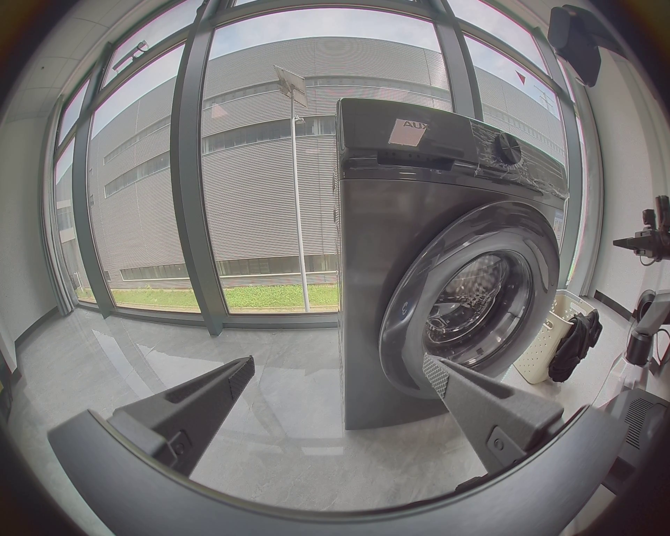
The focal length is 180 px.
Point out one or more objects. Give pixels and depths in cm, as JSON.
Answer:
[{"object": "machine", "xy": [447, 244], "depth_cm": 23.2}]

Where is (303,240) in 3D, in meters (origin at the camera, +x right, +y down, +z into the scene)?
(-0.164, -0.144, 0.936)

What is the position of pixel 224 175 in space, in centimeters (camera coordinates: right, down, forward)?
(-58.0, -49.0, 80.1)

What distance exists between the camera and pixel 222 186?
32.33 inches

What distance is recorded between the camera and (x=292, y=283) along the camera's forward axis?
3.356ft

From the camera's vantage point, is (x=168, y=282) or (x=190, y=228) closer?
(x=190, y=228)

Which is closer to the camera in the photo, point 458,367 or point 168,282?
point 458,367

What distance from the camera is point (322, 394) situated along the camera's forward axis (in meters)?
0.624

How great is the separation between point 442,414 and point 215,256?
1322 millimetres

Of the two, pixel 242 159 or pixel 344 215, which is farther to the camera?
pixel 242 159

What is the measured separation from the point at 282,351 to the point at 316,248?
22.19 inches

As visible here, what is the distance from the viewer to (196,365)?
71.5 cm

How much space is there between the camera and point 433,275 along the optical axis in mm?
251

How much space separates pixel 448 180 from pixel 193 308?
1.484m

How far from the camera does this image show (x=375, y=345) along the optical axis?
0.328 m

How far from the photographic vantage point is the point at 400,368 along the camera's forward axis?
31.4cm

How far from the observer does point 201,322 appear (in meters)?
1.012

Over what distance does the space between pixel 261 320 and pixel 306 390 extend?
0.548 m
